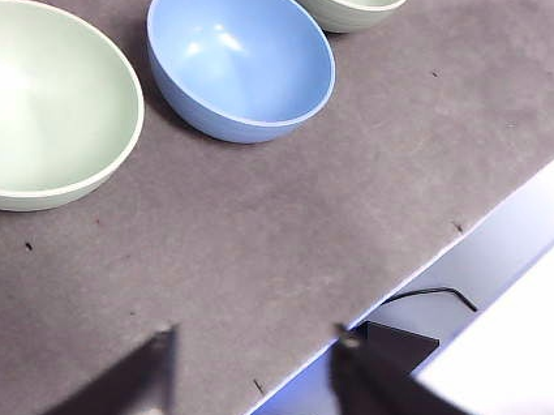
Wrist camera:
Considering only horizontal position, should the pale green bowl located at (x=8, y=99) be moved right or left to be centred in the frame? Right.
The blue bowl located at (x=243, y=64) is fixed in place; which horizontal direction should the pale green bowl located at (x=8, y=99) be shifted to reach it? Right.
